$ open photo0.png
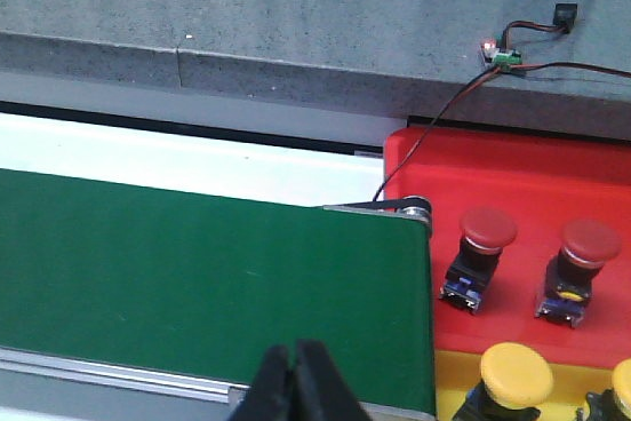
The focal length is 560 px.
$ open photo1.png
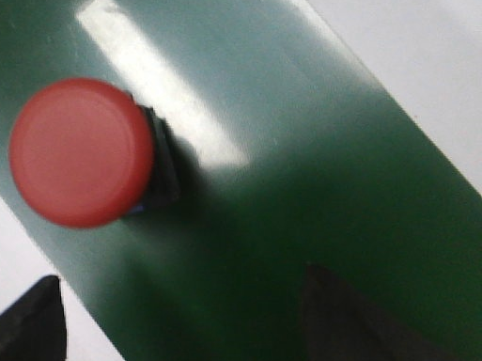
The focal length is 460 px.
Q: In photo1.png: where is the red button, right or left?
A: left
